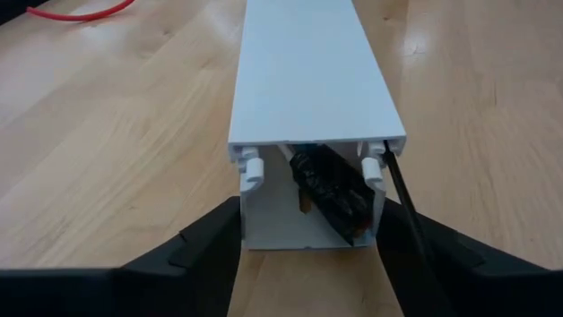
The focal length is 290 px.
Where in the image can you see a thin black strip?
[400, 189]

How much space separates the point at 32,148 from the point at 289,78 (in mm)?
152

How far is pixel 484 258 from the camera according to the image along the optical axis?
61mm

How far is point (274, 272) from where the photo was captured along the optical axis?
0.361 feet

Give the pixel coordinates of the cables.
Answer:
[330,186]

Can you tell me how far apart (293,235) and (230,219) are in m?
0.036

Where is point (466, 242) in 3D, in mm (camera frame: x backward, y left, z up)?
(-69, -45, -20)

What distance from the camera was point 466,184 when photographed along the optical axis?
13.0 cm

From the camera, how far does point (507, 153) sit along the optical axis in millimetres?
140

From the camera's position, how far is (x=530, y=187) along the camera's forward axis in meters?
0.127

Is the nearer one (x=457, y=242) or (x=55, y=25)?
(x=457, y=242)

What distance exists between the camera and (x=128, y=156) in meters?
0.152

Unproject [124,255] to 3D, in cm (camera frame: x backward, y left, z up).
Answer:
(-11.7, 6.3, -3.9)

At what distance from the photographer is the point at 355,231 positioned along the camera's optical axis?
9.7 cm

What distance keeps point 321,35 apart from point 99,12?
0.838 feet

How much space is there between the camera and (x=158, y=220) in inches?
4.98

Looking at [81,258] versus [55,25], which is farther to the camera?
[55,25]

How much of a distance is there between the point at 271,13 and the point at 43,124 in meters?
0.149

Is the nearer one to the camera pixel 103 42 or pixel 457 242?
pixel 457 242
